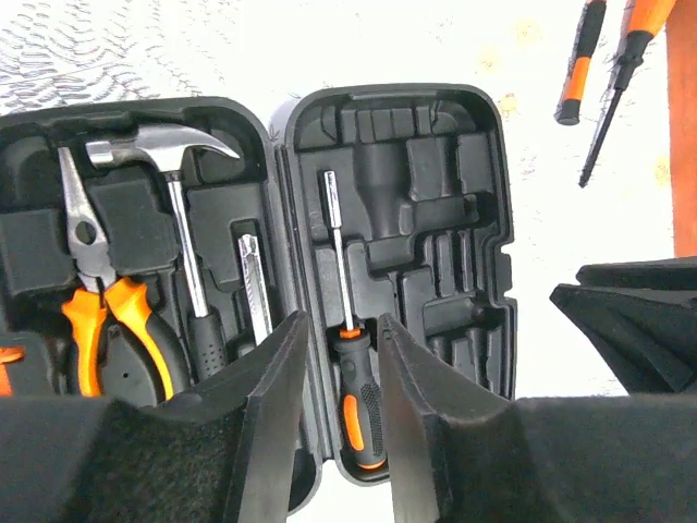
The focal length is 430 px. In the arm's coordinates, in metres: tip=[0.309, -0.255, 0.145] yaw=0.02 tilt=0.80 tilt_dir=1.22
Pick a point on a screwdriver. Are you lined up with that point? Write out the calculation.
Screwdriver: at (362, 397)
Where the gripper would land, going straight down: (282, 274)
Gap right in the picture ≈ 0.049 m
Gap up in the picture ≈ -0.082 m
Picture right, in the arm's axes = (cos(yaw), sin(yaw)) = (cos(0.02), sin(0.02)) = (1.000, 0.020)
Picture up, in the arm's axes = (-sin(yaw), cos(yaw)) = (-0.020, 1.000)
Move = gap right * picture right + gap up * picture up = 0.049 * (1.000, 0.020) + (-0.082) * (-0.020, 1.000) = (0.051, -0.081) m
Target = tip + move = (0.309, -0.255) + (0.051, -0.081) = (0.360, -0.336) m
Length of the move = sqrt(0.051^2 + (-0.081)^2) = 0.096 m
Lined up (within 0.02 m)? 0.096 >= 0.02, so no
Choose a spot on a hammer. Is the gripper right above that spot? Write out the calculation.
Hammer: at (158, 144)
Where the gripper would land, going straight down: (282, 274)
Gap right in the picture ≈ -0.063 m
Gap up in the picture ≈ 0.070 m
Picture right, in the arm's axes = (cos(yaw), sin(yaw)) = (cos(0.02), sin(0.02)) = (1.000, 0.020)
Picture up, in the arm's axes = (-sin(yaw), cos(yaw)) = (-0.020, 1.000)
Move = gap right * picture right + gap up * picture up = -0.063 * (1.000, 0.020) + 0.070 * (-0.020, 1.000) = (-0.064, 0.069) m
Target = tip + move = (0.309, -0.255) + (-0.064, 0.069) = (0.245, -0.186) m
Length of the move = sqrt((-0.064)^2 + 0.069^2) = 0.094 m
Lined up (within 0.02 m)? 0.094 >= 0.02, so no
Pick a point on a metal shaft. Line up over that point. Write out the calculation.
Metal shaft: at (194, 283)
Where the gripper would land, going straight down: (282, 274)
Gap right in the picture ≈ -0.048 m
Gap up in the picture ≈ -0.003 m
Picture right, in the arm's axes = (cos(yaw), sin(yaw)) = (cos(0.02), sin(0.02)) = (1.000, 0.020)
Picture up, in the arm's axes = (-sin(yaw), cos(yaw)) = (-0.020, 1.000)
Move = gap right * picture right + gap up * picture up = -0.048 * (1.000, 0.020) + (-0.003) * (-0.020, 1.000) = (-0.048, -0.004) m
Target = tip + move = (0.309, -0.255) + (-0.048, -0.004) = (0.261, -0.259) m
Length of the move = sqrt((-0.048)^2 + (-0.004)^2) = 0.048 m
Already lined up (within 0.02 m)? 0.048 >= 0.02, so no
